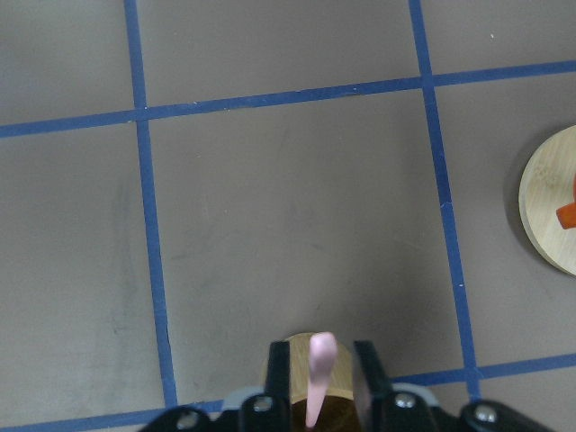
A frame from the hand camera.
> Tell me the distance from the camera to pixel (395, 292).
332 mm
> How far away does pixel (451, 345) sit from the point where this was shot?
330 mm
> Estimate the camera's range to pixel (517, 117).
342 mm
